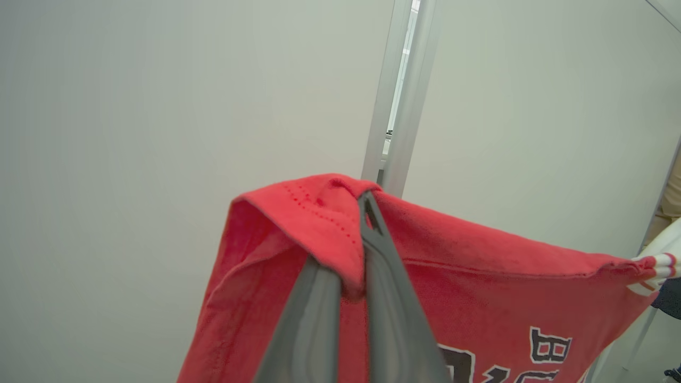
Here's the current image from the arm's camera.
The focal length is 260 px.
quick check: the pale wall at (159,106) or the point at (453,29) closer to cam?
the pale wall at (159,106)
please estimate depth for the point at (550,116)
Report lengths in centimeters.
52.8 cm
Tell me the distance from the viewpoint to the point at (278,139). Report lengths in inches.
15.7 in
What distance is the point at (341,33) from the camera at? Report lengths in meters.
0.392 m
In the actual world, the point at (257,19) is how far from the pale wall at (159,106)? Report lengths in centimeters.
18.2 cm
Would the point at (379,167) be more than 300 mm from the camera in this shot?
yep
